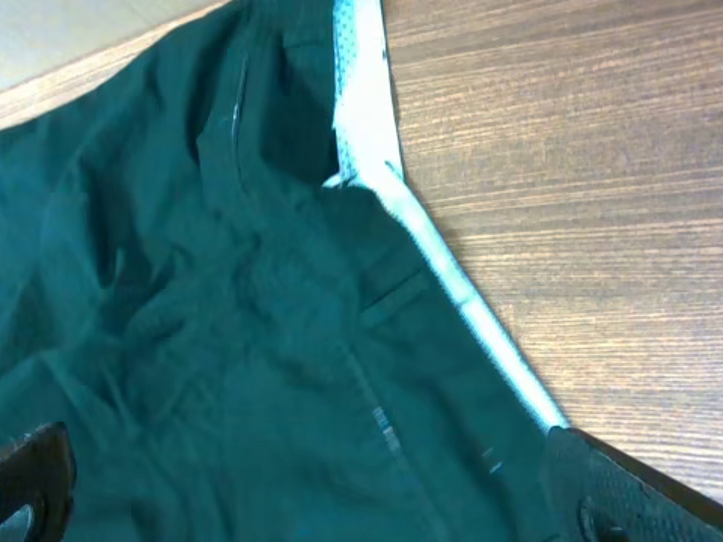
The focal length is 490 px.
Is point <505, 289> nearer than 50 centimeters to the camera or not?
Yes.
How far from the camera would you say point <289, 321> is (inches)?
13.7 inches.
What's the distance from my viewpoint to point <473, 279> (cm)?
31.1 centimeters.
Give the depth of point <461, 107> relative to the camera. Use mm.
328 millimeters.
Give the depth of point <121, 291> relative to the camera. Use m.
0.392 meters.
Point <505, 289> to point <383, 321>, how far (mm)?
79 millimeters.
